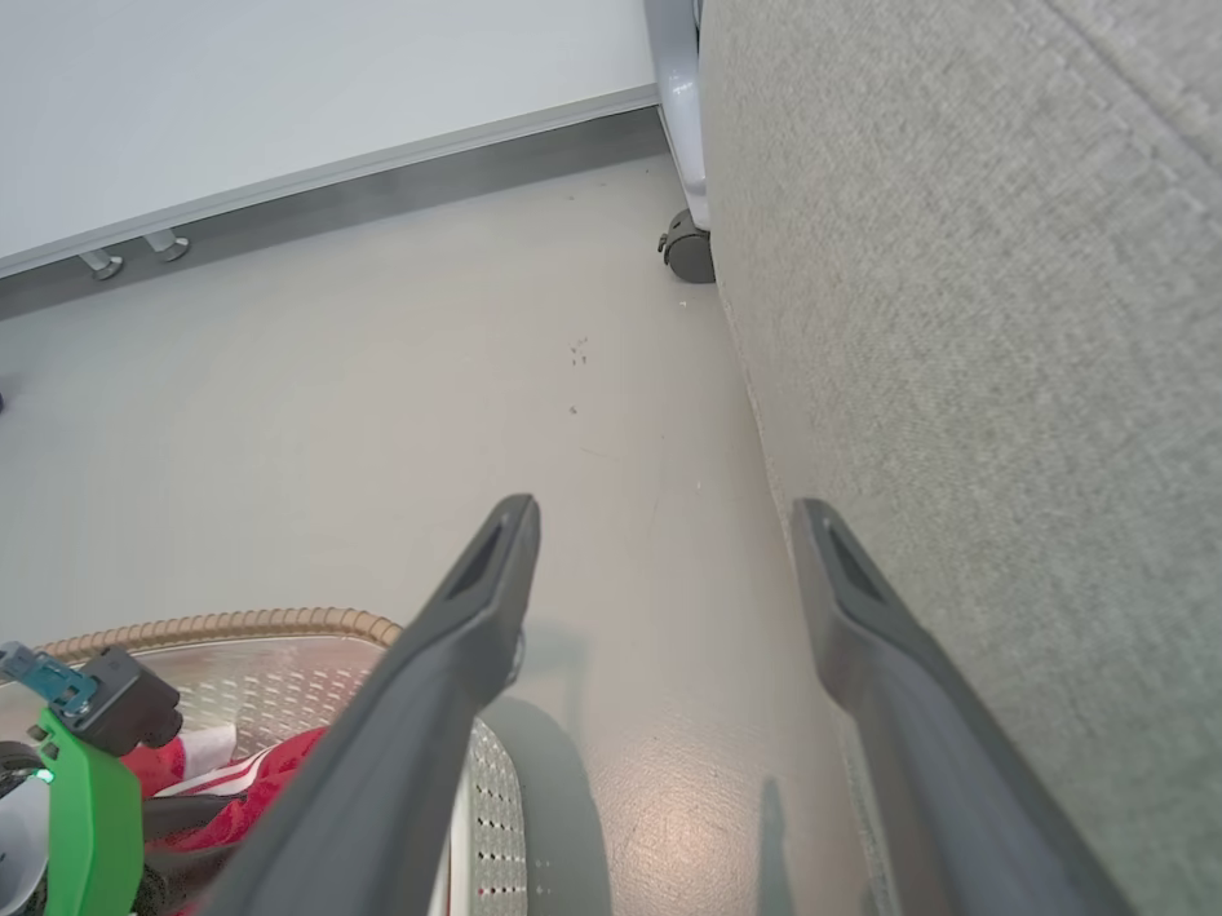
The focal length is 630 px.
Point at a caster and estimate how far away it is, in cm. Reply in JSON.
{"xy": [691, 252], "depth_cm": 53.1}
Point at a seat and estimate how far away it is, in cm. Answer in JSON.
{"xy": [1106, 389], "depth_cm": 9.1}
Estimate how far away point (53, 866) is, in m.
0.21
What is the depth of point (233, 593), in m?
0.47
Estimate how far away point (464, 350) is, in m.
0.56
